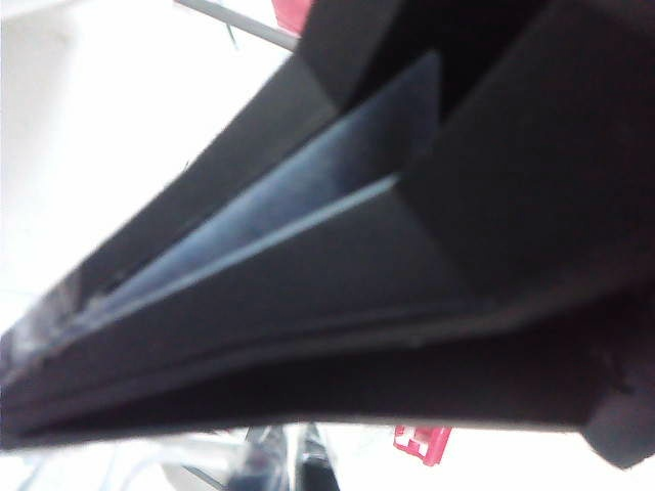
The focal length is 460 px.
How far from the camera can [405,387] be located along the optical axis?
0.201 ft

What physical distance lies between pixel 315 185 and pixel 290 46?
0.293 metres

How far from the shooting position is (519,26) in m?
0.063

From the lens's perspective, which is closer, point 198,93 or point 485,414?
point 485,414

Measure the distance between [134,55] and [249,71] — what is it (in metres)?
0.099

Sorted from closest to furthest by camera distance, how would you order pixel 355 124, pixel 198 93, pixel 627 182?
pixel 627 182 < pixel 355 124 < pixel 198 93

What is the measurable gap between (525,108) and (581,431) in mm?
55

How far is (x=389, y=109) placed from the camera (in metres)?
0.058

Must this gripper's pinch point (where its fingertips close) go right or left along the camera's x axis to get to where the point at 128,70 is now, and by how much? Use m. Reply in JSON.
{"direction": "left", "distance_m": 0.159}

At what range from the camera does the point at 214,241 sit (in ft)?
0.164

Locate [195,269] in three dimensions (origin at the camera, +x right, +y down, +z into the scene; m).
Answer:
(-0.015, 0.002, 0.049)

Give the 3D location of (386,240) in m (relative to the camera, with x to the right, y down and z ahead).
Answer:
(0.005, -0.001, 0.043)

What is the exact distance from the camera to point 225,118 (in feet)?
1.226

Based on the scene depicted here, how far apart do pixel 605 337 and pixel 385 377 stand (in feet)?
0.097

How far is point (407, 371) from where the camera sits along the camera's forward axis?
0.062 m

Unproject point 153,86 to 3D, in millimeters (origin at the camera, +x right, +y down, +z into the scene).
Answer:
(-147, -129, 374)

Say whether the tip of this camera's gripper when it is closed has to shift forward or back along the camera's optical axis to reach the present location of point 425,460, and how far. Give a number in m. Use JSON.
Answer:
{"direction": "forward", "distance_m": 0.497}

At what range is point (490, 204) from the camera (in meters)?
0.040

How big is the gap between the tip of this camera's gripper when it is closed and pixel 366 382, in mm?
43

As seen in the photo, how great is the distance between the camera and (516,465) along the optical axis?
3.057ft

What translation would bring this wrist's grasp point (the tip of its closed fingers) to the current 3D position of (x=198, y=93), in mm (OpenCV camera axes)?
(-99, -158, 269)

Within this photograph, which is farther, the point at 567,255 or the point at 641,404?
the point at 641,404

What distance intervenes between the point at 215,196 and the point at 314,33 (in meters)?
0.026

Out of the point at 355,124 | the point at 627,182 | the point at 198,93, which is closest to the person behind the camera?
the point at 627,182

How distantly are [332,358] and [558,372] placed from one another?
0.035 metres

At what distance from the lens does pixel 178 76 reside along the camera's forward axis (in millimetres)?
359

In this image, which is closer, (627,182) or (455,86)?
(627,182)
